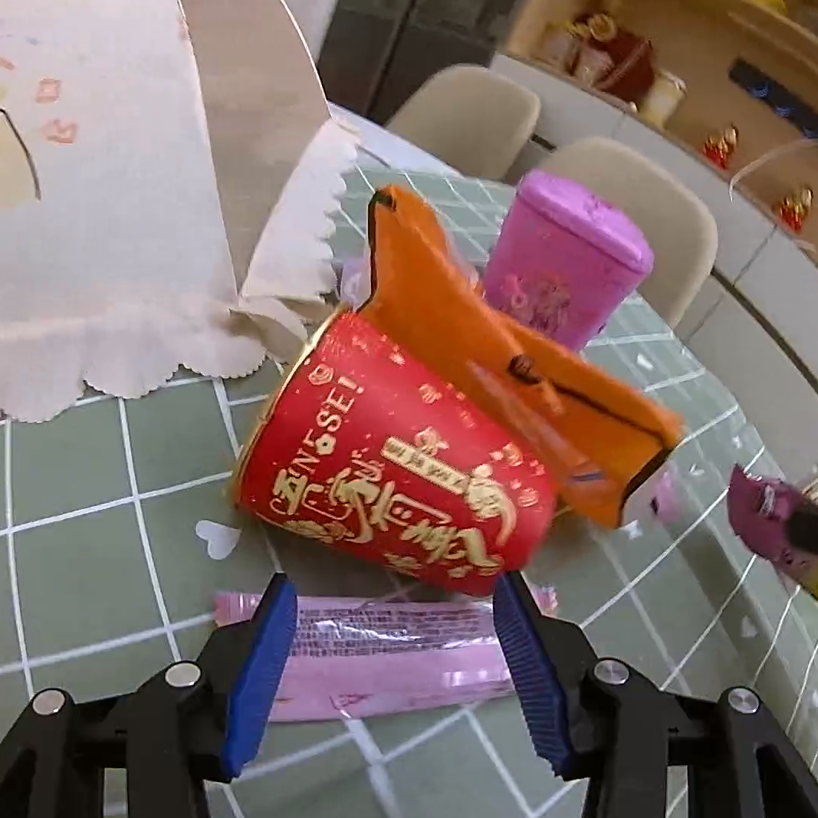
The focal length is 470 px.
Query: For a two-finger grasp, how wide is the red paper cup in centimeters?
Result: About 5.5 cm
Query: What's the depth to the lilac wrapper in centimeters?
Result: About 13.1 cm
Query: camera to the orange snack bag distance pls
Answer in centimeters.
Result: About 14.7 cm
